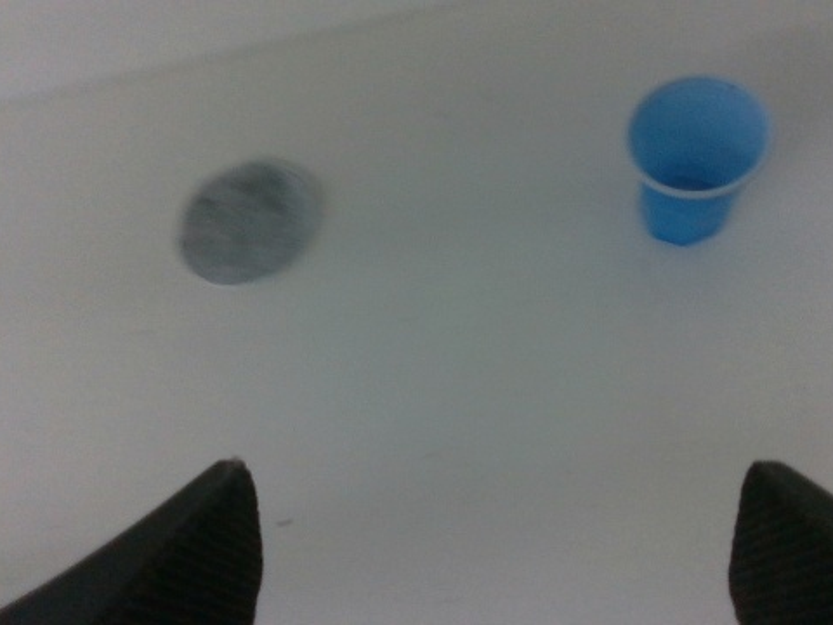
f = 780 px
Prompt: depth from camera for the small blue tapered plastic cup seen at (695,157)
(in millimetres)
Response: 439mm

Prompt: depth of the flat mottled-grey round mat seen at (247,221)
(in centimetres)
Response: 52.4cm

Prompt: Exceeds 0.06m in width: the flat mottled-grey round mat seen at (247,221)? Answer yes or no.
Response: yes

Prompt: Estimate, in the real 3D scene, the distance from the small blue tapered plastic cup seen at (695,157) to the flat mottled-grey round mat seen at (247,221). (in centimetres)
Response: 28.5cm

